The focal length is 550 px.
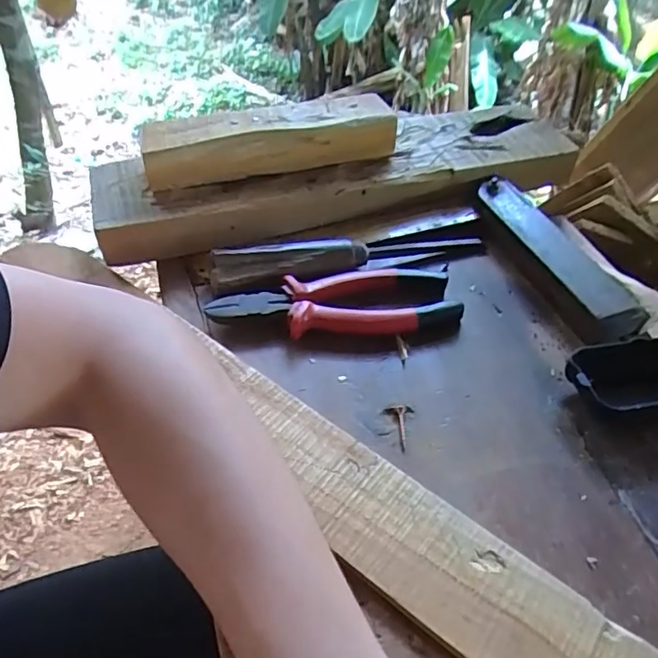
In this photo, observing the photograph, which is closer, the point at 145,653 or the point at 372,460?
the point at 372,460

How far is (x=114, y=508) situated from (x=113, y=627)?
75.3 centimetres

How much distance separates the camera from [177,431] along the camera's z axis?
10.54 inches

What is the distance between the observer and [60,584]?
0.46 metres

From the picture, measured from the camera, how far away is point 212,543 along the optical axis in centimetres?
24.2

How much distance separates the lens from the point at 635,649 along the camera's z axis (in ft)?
0.86

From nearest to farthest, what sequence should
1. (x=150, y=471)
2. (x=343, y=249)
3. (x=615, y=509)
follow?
(x=150, y=471) < (x=615, y=509) < (x=343, y=249)

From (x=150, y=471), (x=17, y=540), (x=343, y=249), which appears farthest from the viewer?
(x=17, y=540)

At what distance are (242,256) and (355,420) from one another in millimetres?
155

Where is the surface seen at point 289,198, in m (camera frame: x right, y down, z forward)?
(-0.033, -0.109, 0.459)

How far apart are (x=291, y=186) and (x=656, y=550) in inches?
14.31

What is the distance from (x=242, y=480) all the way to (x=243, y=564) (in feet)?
0.13

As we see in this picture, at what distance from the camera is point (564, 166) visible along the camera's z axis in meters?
0.55

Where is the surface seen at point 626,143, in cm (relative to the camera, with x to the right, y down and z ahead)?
(42.9, -26.8, 79.2)

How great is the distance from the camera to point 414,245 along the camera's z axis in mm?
468

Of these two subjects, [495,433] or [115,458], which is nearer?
[115,458]

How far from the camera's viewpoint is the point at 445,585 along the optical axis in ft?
0.92

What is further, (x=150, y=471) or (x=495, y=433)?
(x=495, y=433)

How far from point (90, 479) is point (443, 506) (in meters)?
1.05

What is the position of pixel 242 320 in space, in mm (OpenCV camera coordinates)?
(-63, -6, 397)

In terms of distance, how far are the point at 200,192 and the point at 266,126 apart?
81 millimetres

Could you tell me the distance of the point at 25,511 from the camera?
1095 mm

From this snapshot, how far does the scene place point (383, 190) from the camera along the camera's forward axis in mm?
489
